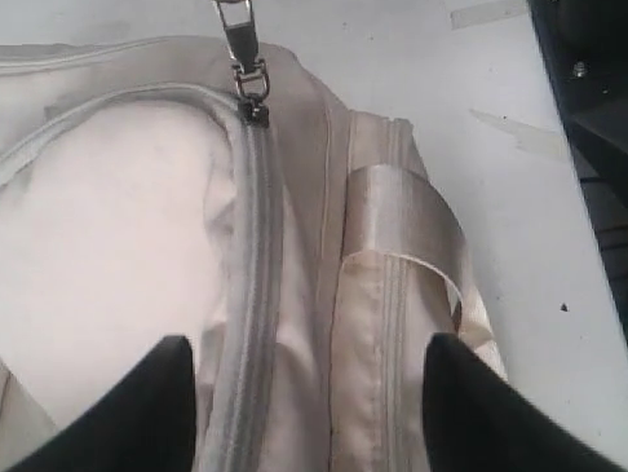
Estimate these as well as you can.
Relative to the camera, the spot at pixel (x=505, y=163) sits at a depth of 387 millimetres.
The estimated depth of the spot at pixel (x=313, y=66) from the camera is 461 millimetres.
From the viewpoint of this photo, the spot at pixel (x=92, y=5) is 565 millimetres away.
